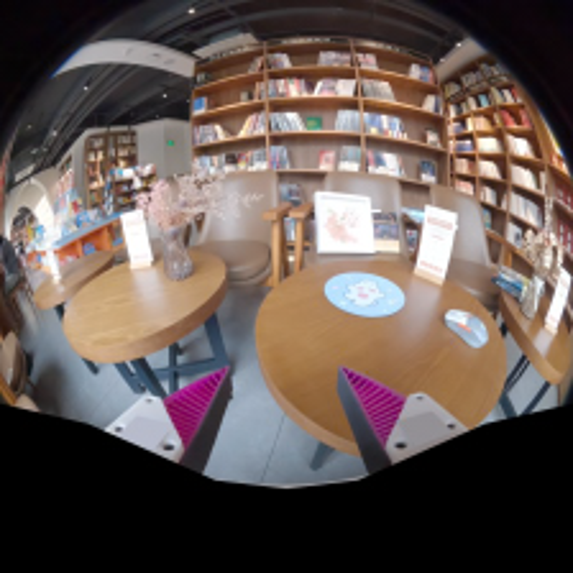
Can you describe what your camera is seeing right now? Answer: I see a seating area that looks like a bookshop or library café, with round wooden tables, chairs and tall bookshelves, and my two gripper fingers in the foreground.
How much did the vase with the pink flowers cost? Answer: I can't tell the vase's price from this photo.
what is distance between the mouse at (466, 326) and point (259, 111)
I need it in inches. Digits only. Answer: 98
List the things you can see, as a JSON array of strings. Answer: ["round wooden tables", "chairs", "bookshelves", "books", "round blue mat", "computer mouse", "upright sign cards", "white-framed picture", "vase with pink flowers", "gripper fingers"]
